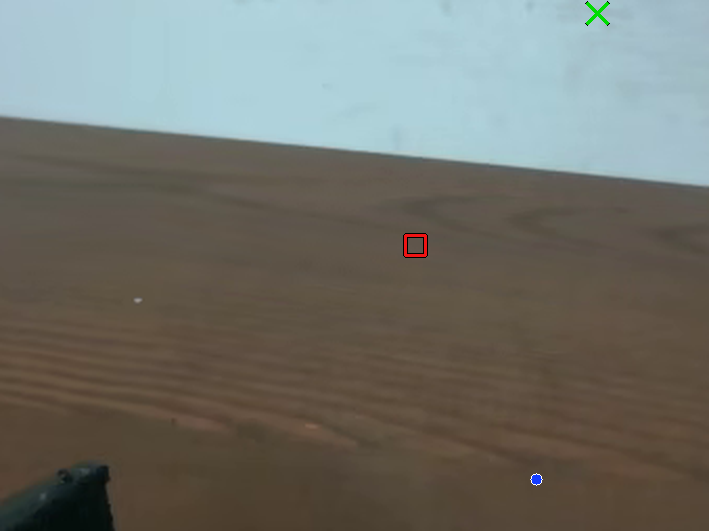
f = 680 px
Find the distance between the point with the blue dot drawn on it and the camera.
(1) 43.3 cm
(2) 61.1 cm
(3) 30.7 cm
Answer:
3
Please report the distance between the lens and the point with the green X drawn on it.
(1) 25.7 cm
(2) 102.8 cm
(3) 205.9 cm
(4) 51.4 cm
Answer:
4
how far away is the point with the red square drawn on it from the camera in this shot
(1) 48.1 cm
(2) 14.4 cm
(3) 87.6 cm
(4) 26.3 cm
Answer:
1
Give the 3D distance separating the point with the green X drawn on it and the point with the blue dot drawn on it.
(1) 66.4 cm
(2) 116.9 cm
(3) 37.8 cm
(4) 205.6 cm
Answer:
3
